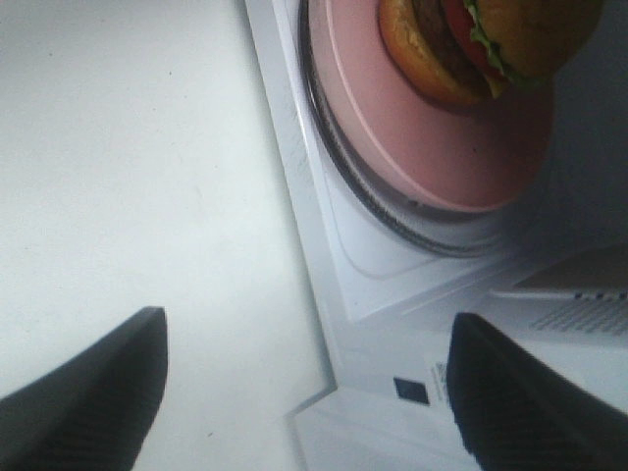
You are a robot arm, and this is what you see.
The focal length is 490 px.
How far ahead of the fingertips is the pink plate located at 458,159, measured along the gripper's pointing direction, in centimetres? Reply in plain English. Measured along the approach axis, the fingertips are short of the pink plate located at 458,159 by 19.6 centimeters.
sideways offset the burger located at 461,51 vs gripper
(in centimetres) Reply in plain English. The horizontal offset in the image from the tool tip to the burger located at 461,51 is 8.3 centimeters right.
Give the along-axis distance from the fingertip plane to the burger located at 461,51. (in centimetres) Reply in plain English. The remaining forward travel before the fingers are even with the burger located at 461,51 is 17.7 centimeters.
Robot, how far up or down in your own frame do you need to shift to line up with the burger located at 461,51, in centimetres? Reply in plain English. In the tool frame, the up-or-down offset from the tool line to the burger located at 461,51 is 6.1 centimeters up.
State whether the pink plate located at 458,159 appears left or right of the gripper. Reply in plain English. Aligning the TCP with the pink plate located at 458,159 requires a shift to the right.
